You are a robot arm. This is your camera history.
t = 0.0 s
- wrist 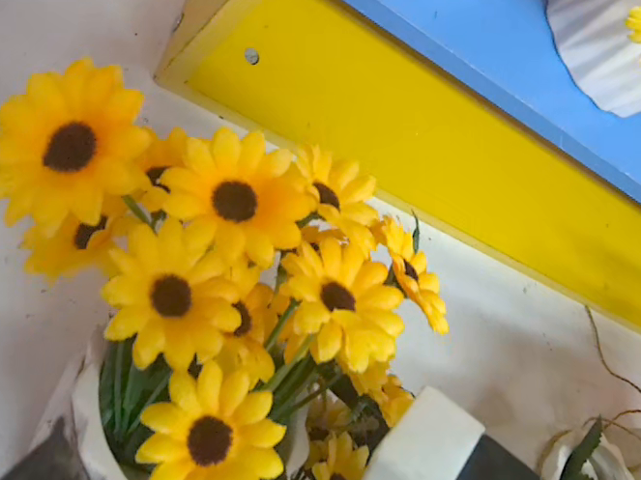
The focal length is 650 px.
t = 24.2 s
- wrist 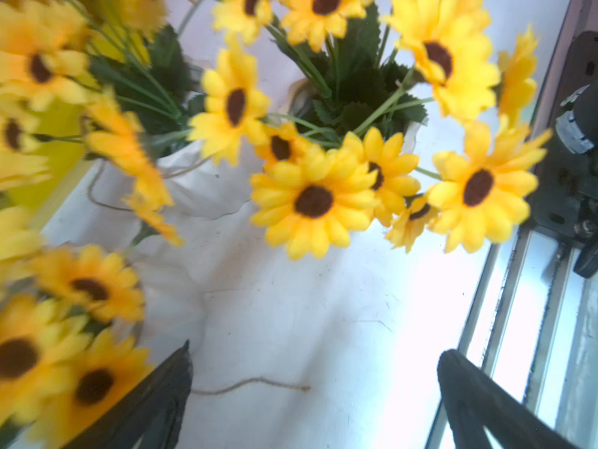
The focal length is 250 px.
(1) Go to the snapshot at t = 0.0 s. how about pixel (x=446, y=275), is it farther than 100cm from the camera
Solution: no
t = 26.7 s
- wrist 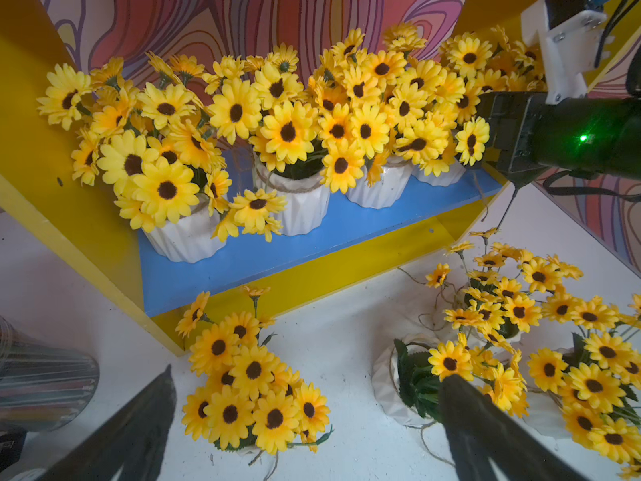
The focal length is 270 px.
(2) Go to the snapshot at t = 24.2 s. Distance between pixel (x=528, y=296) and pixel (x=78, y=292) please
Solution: 26cm
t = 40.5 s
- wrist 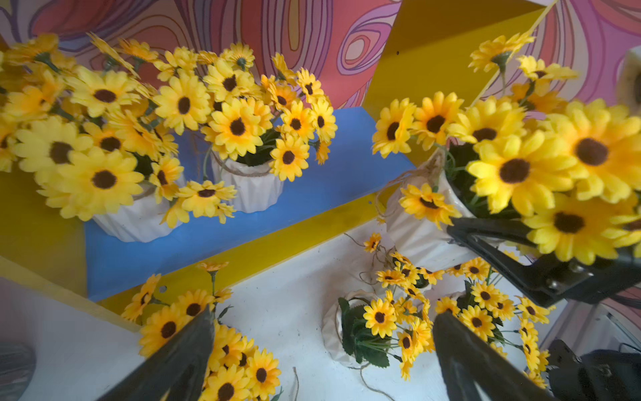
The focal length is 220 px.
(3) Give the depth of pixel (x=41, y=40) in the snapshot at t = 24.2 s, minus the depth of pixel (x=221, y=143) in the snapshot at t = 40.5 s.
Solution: -7cm
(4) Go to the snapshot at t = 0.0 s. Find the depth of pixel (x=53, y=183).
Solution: 15cm
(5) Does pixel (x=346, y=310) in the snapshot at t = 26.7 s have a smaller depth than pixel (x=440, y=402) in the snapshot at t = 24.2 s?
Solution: no
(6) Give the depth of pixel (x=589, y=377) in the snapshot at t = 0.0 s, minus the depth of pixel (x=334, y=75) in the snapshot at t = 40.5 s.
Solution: -16cm
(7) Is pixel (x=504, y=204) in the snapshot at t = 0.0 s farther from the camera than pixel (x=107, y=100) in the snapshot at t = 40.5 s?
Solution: yes
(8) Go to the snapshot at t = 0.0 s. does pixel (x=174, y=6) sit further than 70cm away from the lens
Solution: no
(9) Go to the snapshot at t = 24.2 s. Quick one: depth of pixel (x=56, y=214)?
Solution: 25cm
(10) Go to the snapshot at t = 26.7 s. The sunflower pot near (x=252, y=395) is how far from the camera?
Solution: 21cm
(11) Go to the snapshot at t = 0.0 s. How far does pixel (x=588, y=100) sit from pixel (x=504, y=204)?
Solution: 15cm
